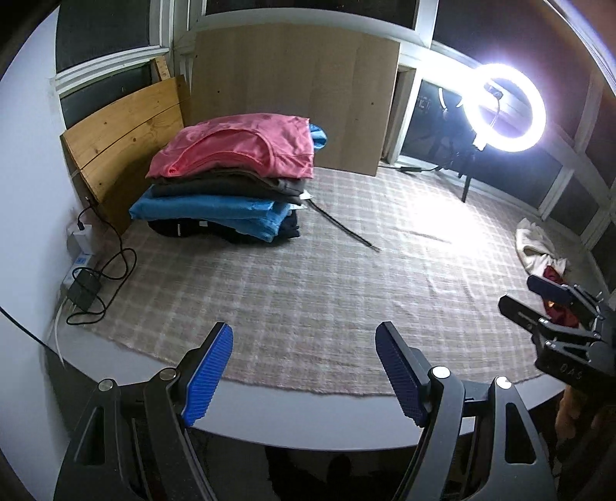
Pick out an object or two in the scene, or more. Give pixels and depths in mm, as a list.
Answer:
- bench (327, 416): 239 mm

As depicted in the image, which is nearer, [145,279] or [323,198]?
[145,279]

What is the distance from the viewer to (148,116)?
37.2 centimetres

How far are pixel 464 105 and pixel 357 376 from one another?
839 millimetres

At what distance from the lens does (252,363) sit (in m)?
0.277

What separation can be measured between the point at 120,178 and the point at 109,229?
115 millimetres

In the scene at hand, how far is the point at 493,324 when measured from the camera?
0.338 metres

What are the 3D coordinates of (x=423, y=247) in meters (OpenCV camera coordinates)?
(0.246, -0.027, 0.451)

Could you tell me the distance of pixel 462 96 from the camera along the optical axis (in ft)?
1.653

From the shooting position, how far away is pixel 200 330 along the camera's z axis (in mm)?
300

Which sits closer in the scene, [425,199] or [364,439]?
[364,439]

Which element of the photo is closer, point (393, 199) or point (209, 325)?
point (209, 325)

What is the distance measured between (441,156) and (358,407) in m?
0.828

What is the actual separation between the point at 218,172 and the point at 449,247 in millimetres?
481

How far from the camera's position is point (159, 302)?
31.9 centimetres

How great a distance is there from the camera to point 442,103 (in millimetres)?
551

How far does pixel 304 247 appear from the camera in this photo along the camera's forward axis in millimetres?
420

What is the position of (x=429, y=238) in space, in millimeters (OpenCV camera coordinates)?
(273, -48, 472)
